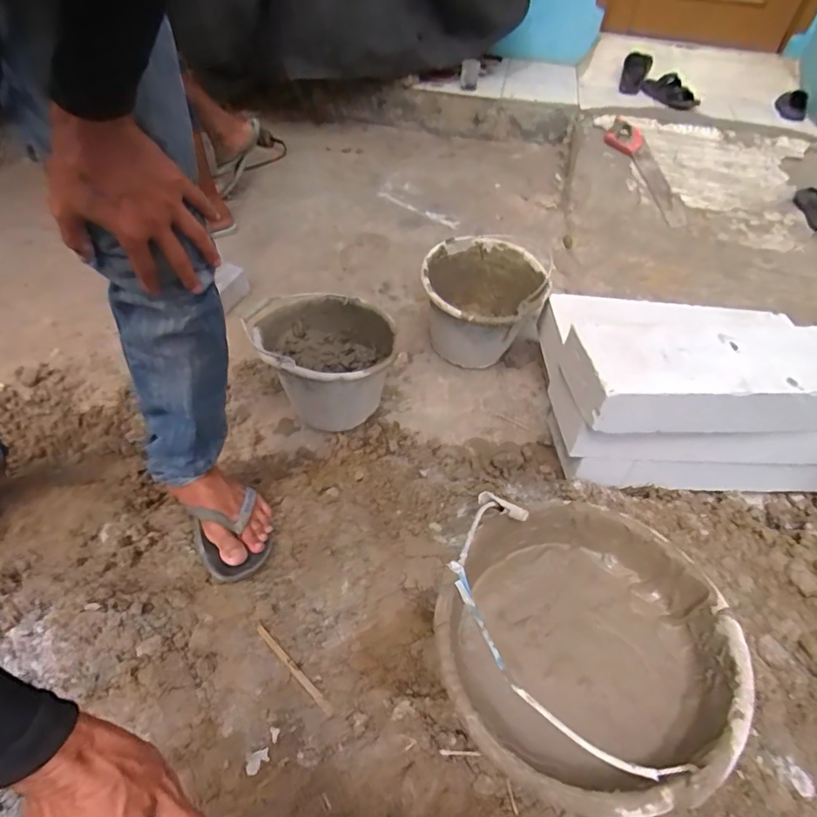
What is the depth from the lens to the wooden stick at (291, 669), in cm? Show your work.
Edge pixels: (256, 627), (332, 713)
Actual size parallel to the image plane ≈ 14.6 cm
Size in pixels = √((332 - 256)² + (713 - 627)²) = 115 px
Focal length ≈ 510 px
Distance from the camera = focal length · actual size / size in pixels = 510 · 14.6 / 115 = 64.7 cm
